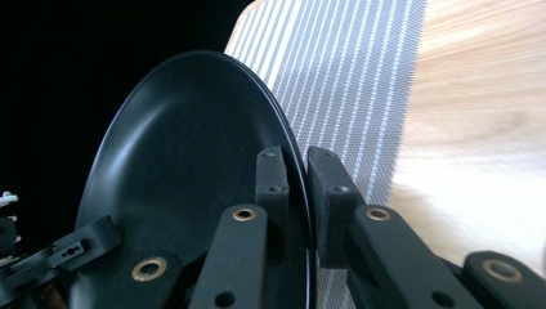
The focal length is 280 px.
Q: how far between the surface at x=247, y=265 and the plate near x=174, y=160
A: approx. 147 millimetres
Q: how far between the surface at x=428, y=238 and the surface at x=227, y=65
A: approx. 138 millimetres
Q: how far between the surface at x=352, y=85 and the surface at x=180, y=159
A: approx. 140 millimetres
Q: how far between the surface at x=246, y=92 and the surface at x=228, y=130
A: approx. 27 millimetres
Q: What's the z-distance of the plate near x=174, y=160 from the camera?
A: approx. 185 millimetres
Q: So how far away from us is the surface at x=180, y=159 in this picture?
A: approx. 182 millimetres
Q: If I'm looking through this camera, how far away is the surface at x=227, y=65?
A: approx. 152 millimetres
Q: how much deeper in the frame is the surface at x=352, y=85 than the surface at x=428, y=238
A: approx. 79 millimetres
